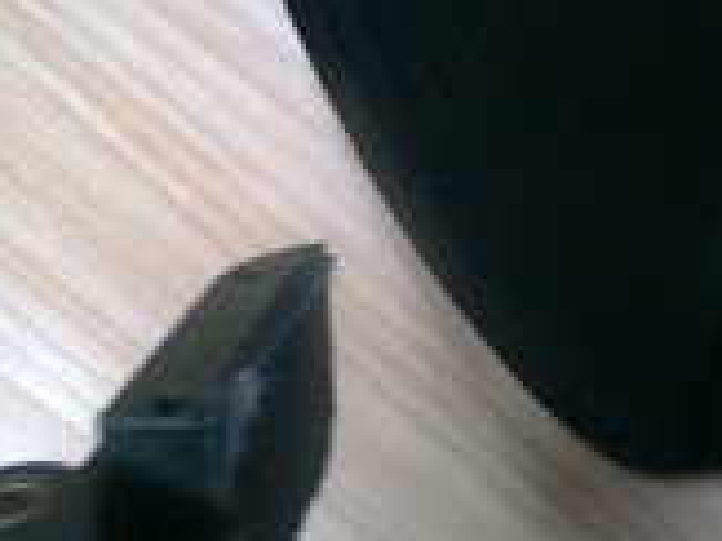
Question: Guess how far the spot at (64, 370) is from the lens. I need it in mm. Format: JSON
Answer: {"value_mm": 168}

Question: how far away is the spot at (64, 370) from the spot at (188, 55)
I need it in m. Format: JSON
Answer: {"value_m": 0.061}

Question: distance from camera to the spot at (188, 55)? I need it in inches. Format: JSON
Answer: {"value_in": 7.2}

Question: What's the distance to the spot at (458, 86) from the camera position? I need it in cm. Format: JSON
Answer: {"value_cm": 16.0}

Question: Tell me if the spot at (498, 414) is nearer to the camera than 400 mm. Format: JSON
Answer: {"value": true}

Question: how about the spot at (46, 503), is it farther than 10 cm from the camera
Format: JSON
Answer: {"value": false}

